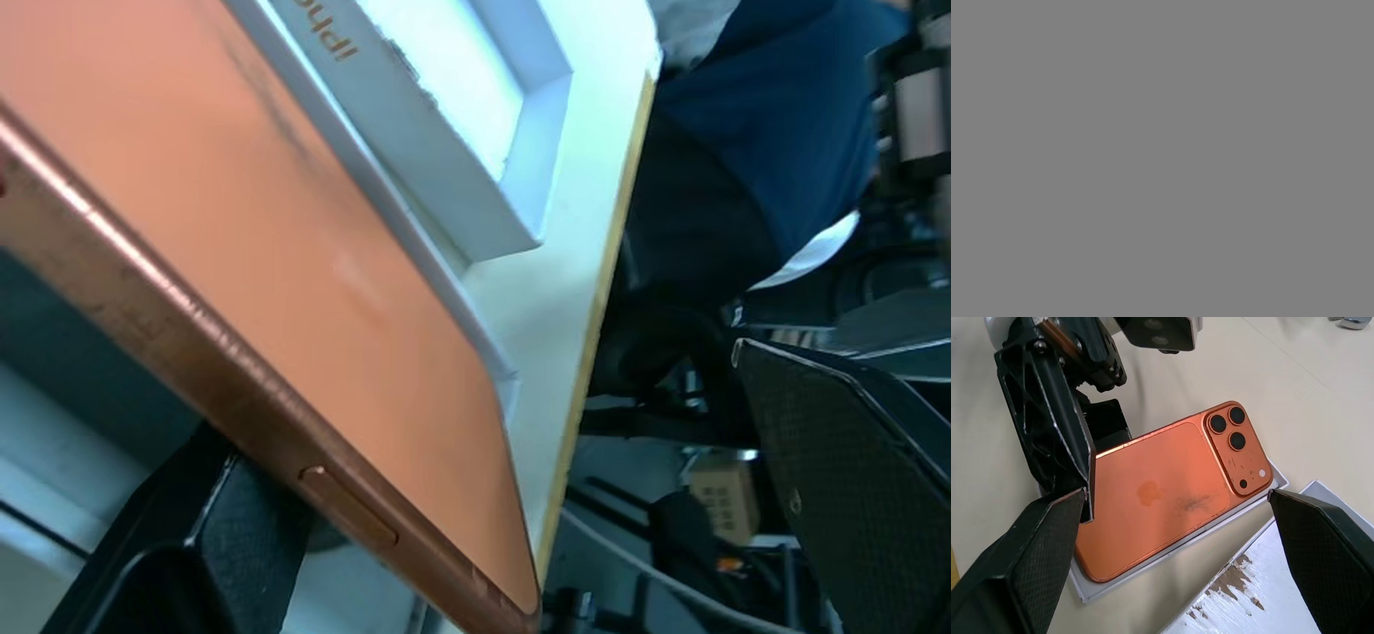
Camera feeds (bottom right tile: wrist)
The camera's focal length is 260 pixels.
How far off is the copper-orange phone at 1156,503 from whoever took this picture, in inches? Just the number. 7.6
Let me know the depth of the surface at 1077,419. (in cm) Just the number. 10.5
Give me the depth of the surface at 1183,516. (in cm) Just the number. 19.8
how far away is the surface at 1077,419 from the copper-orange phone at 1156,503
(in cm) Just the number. 10.3
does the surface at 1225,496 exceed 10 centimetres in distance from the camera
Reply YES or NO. YES.
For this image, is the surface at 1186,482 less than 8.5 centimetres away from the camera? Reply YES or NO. NO.
